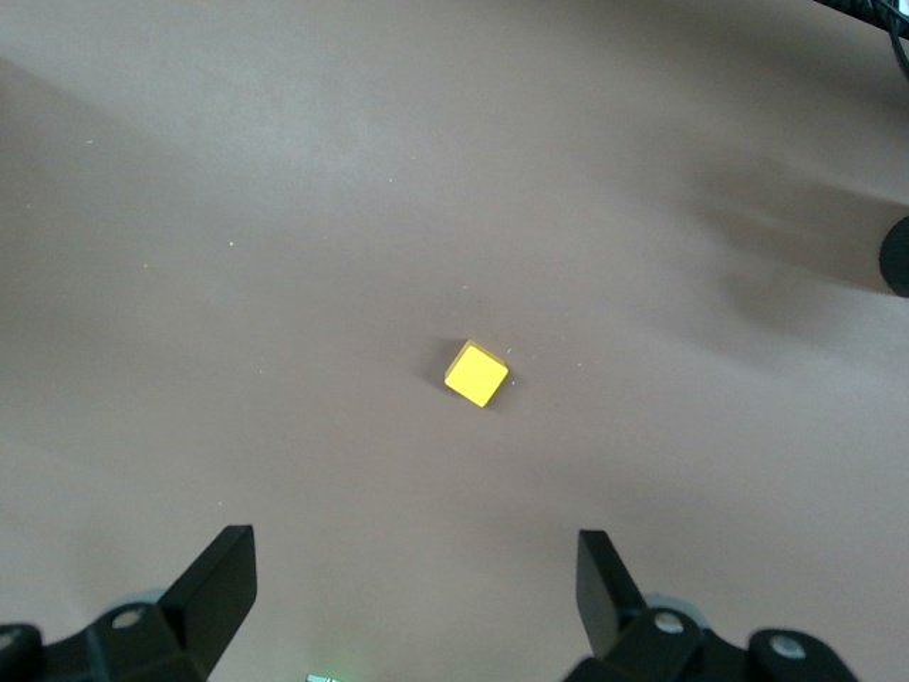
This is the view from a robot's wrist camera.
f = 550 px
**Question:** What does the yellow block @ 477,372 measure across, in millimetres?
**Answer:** approximately 54 mm

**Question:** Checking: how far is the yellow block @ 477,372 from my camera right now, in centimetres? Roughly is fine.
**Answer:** approximately 58 cm

